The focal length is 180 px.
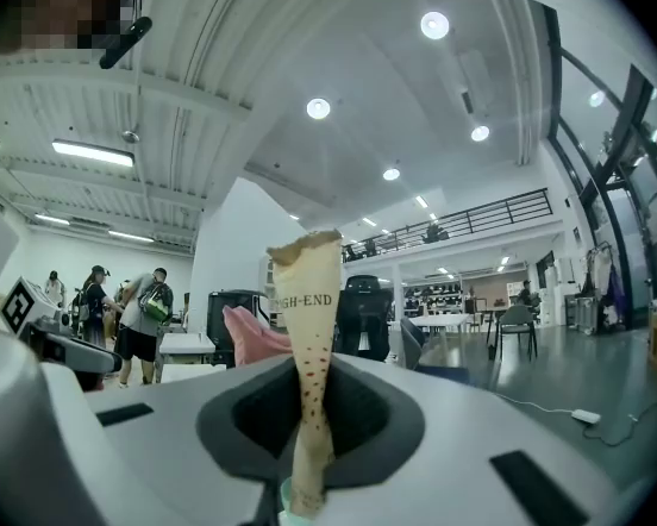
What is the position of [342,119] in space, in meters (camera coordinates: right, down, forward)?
(0.402, -3.658, 3.900)

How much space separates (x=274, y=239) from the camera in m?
3.727

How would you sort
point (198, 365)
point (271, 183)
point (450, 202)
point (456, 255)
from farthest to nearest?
point (271, 183)
point (450, 202)
point (456, 255)
point (198, 365)

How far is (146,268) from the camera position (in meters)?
3.245

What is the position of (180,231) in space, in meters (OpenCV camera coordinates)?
(-3.414, -0.750, 3.366)

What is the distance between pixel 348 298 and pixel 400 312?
4.535 metres

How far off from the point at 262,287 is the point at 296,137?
13.675ft

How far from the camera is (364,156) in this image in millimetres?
5130

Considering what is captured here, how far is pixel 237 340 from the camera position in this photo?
1084mm

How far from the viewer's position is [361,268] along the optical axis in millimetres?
6573

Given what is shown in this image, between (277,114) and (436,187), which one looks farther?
(436,187)

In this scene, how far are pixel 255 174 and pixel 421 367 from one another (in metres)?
6.789

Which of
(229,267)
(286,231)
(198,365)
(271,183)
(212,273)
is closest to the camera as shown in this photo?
(198,365)

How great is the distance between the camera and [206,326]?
1.956 metres

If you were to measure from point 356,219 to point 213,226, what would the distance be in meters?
6.940

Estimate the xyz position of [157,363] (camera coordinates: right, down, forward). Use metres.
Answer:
(-2.249, 1.349, 1.597)

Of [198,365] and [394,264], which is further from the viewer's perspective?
[394,264]

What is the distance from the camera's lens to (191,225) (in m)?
3.357

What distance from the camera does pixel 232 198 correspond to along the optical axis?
3106mm

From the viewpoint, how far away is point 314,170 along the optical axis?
18.866 feet

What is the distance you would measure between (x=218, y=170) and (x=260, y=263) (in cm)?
194.6

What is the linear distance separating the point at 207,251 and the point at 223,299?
2.484 feet

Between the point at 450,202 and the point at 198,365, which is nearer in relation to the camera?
the point at 198,365
